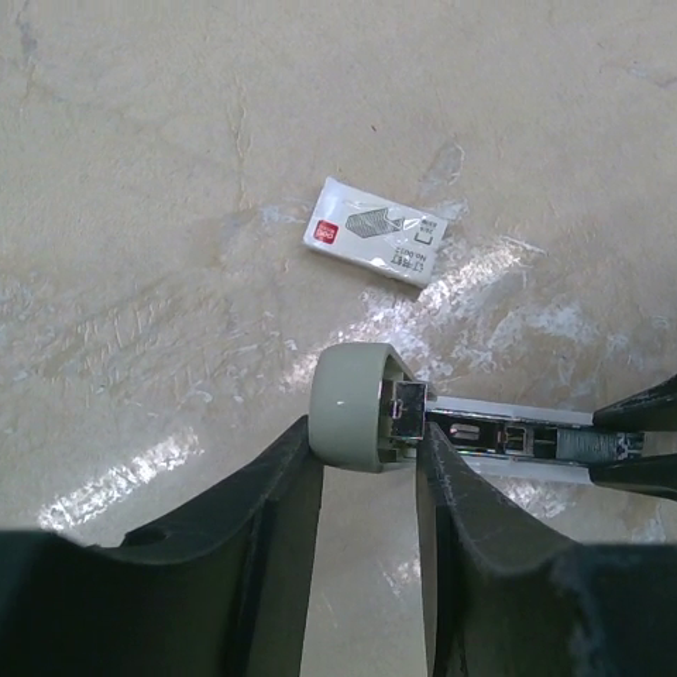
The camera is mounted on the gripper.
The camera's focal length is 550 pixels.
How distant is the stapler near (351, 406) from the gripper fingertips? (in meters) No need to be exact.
0.02
